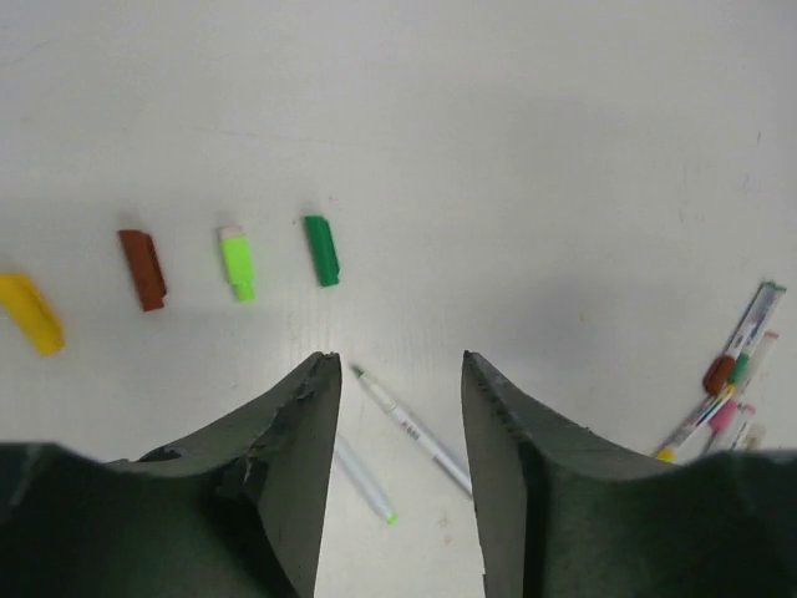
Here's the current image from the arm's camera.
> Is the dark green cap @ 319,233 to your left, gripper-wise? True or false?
true
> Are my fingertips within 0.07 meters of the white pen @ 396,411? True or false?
false
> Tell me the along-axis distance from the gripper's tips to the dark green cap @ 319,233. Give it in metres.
roughly 0.128 meters
